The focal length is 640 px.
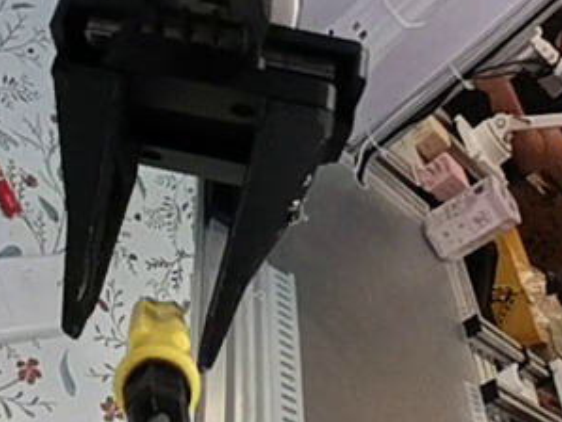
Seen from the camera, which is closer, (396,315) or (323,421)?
(323,421)

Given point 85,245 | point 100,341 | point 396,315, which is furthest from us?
point 396,315

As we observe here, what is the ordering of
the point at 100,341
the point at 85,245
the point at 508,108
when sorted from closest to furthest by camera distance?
the point at 85,245, the point at 100,341, the point at 508,108

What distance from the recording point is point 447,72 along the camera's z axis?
2.829 ft

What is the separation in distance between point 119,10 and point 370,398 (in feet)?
1.738

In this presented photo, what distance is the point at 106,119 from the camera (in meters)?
0.179

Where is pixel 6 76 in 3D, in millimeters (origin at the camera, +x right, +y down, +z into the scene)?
(-227, -111, 492)

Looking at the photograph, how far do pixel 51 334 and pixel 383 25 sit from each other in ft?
1.214

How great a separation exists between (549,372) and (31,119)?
930mm

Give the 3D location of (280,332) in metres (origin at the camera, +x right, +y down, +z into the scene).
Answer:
(0.001, 0.110, 0.581)

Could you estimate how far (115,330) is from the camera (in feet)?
1.441

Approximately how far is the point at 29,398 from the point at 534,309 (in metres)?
1.210

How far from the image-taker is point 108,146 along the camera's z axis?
180mm

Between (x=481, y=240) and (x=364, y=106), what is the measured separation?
0.274m

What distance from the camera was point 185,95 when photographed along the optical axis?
188 millimetres

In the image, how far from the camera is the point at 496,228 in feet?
3.071

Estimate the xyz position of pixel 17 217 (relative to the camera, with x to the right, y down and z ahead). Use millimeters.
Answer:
(-183, 7, 425)

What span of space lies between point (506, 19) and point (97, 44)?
0.746 meters

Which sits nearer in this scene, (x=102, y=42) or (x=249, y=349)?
(x=102, y=42)

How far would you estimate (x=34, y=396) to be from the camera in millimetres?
360

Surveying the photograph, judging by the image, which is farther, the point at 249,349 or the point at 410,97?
the point at 410,97

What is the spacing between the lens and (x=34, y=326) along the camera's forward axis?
1.228ft

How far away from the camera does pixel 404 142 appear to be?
1189 millimetres
